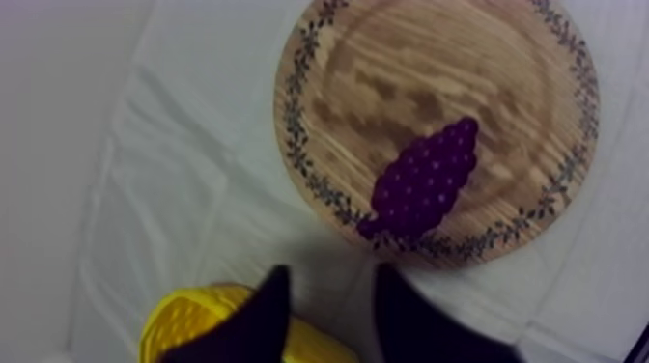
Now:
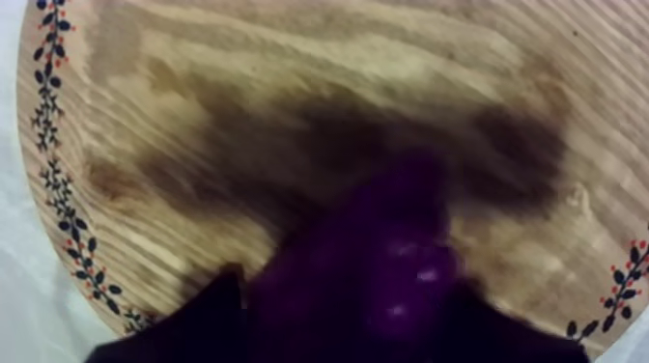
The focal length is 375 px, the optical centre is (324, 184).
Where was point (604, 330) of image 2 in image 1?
[540, 223]
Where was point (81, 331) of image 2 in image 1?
[262, 195]
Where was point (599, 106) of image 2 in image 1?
[531, 112]
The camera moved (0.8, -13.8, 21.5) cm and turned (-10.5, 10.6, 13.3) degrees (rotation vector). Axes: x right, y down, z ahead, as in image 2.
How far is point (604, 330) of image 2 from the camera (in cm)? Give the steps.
In image 1: (540, 223)
Lens distortion: too large to triangulate
Depth by eye ≈ 13.6 cm
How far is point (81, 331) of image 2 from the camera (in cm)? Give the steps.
In image 1: (262, 195)
Lens distortion: too large to triangulate
Depth by eye ≈ 19.8 cm
